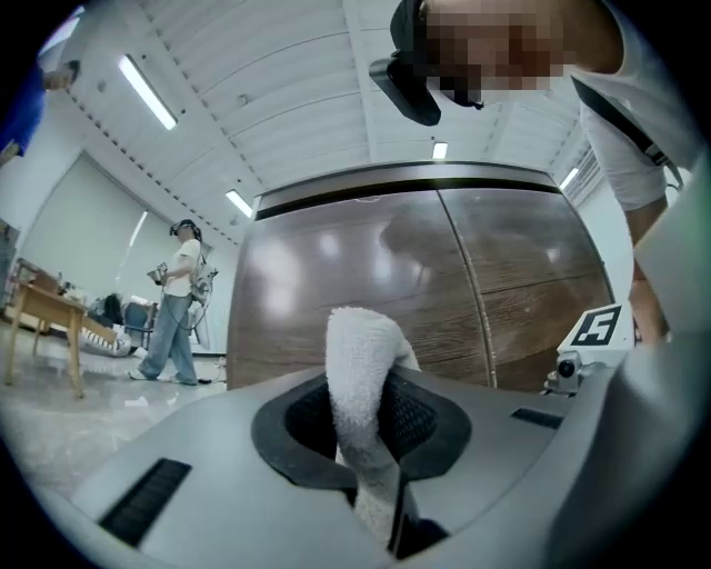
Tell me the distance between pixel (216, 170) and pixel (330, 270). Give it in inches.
141.1
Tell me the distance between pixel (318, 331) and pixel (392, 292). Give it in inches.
4.6
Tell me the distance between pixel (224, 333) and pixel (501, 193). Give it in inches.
211.0
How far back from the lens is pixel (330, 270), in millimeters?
256
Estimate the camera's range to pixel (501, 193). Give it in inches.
10.2
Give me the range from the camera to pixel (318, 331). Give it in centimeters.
22.8
